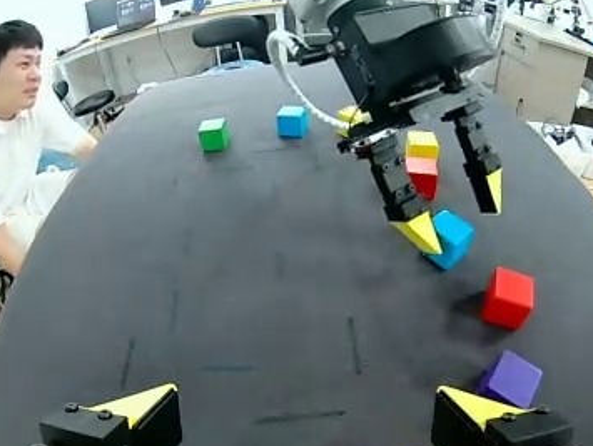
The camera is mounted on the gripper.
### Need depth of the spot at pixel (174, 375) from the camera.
0.214 m

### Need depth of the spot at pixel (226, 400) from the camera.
0.200 m

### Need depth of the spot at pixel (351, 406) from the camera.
0.191 m

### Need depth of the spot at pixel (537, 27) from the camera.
1.533 m

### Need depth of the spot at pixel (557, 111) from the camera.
1.557 m

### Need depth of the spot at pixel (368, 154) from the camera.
0.230 m

